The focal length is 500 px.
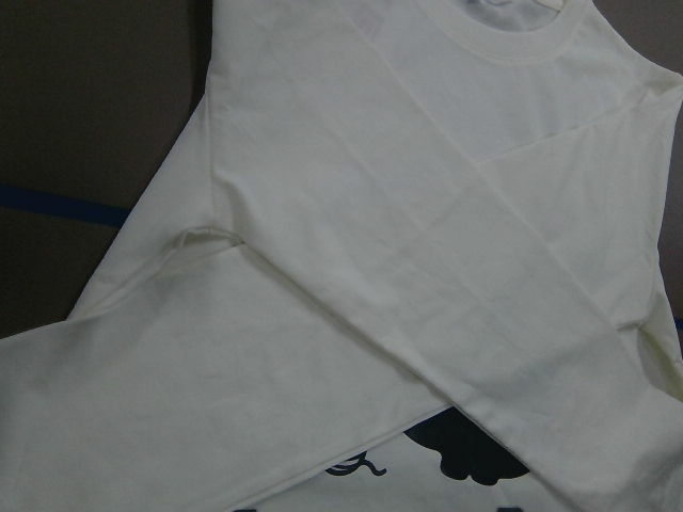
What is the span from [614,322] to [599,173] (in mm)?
122

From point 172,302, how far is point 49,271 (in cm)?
5.6

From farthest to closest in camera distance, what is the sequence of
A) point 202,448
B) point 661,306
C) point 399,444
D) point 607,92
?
point 607,92 > point 661,306 > point 399,444 > point 202,448

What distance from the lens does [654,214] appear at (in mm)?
423

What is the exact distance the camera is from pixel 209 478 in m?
0.25

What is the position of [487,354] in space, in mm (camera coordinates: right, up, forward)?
(96, -63, 328)

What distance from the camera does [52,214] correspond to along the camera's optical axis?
0.23 m

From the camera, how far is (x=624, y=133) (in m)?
0.43

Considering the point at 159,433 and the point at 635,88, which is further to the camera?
the point at 635,88

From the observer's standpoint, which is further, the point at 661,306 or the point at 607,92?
the point at 607,92

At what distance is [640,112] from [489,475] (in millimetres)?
343

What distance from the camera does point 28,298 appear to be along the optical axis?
224 mm

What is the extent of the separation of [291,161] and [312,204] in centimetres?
2.7

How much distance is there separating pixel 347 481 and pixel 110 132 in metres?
0.22

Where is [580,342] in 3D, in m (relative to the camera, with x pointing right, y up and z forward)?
(0.176, -0.062, 0.367)

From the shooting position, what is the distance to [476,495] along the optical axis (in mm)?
313

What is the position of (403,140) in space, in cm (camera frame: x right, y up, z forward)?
(4.0, 7.8, 32.4)

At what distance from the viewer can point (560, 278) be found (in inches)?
14.35

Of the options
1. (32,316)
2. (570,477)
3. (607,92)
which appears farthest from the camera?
(607,92)

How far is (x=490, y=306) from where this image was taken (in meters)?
0.33

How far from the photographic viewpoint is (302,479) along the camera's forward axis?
0.27 m

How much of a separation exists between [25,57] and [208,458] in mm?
213
